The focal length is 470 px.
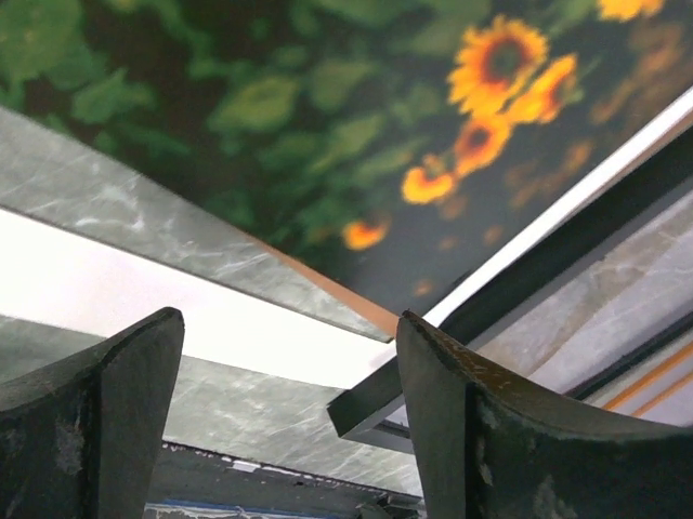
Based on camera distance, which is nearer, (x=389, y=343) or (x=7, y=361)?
(x=7, y=361)

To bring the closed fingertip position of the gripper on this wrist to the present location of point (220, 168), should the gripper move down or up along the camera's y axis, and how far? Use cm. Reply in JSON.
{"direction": "up", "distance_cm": 5.3}

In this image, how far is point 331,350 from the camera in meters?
0.30

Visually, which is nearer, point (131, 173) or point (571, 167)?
point (131, 173)

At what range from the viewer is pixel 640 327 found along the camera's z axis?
1.782ft

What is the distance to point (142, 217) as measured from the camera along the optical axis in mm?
175

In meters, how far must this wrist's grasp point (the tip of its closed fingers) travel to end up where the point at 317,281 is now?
0.10

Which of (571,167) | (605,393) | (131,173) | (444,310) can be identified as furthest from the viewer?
(605,393)

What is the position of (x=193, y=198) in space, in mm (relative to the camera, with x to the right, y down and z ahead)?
(-60, -24, 178)

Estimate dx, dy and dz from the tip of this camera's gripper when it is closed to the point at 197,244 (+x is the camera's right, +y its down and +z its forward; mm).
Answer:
(-45, -25, 48)

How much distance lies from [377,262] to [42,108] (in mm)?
169

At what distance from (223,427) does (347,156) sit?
211mm

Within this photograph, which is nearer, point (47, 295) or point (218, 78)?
point (218, 78)

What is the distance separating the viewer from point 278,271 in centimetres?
22.9

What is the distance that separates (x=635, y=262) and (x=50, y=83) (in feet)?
1.43

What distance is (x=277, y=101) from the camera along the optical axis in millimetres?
166

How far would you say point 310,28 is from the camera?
15.4 cm

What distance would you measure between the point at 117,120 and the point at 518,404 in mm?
141

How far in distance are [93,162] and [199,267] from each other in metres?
0.07

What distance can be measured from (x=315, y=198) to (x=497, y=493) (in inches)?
5.91

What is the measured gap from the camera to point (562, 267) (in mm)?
307

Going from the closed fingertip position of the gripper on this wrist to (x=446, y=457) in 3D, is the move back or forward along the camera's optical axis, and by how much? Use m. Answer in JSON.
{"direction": "back", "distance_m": 0.050}

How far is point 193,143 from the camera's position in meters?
0.16

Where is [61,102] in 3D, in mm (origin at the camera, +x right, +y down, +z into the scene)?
(-87, -48, 135)

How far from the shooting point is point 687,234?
41.6 cm

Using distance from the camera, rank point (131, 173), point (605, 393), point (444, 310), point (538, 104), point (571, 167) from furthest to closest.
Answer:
point (605, 393)
point (444, 310)
point (571, 167)
point (538, 104)
point (131, 173)

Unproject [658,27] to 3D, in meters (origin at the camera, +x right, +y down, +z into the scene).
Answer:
(0.143, -0.107, 0.226)
